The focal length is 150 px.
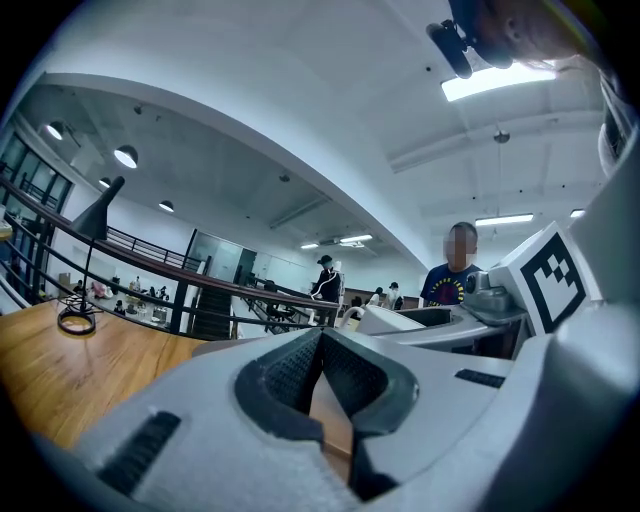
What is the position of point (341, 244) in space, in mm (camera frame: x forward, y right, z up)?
(5010, 718, 363)

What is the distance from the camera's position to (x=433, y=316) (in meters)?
0.135

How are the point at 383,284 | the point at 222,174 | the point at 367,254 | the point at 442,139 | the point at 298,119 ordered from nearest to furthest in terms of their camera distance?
1. the point at 298,119
2. the point at 442,139
3. the point at 222,174
4. the point at 383,284
5. the point at 367,254

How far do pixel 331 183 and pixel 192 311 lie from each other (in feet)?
5.208

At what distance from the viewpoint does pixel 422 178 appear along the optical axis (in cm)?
241.9

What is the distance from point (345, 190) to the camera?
1552mm

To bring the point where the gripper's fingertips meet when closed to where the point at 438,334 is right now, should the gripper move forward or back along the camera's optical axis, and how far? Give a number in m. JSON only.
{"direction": "back", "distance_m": 0.033}

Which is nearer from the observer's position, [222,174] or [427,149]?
[427,149]

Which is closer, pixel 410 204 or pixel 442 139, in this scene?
pixel 442 139

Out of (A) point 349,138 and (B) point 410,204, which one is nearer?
(A) point 349,138

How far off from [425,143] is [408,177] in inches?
28.99

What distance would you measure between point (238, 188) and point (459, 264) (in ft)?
17.156

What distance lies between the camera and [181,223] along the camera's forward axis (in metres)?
4.542

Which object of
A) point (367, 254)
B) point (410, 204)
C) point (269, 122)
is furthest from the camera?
point (367, 254)

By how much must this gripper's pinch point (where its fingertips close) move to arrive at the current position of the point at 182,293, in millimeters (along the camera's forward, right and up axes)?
(609, -846, -180)

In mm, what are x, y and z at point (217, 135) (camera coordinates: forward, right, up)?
(2291, -2137, 2505)

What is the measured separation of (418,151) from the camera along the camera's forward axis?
6.340ft

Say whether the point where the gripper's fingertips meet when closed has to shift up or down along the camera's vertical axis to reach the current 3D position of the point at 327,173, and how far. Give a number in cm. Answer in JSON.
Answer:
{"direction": "up", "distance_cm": 87.9}

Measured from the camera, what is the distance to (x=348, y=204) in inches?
67.75

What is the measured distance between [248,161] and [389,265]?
5.098 meters

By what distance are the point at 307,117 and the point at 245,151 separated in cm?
214.2

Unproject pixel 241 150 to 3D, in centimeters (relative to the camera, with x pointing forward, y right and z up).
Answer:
(268.9, -171.0, 228.9)

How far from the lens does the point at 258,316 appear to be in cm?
307.8

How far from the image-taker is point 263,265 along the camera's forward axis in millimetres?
5626

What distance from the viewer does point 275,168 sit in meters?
3.150

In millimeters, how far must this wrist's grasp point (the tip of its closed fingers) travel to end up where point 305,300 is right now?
1226

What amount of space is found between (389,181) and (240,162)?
3340mm
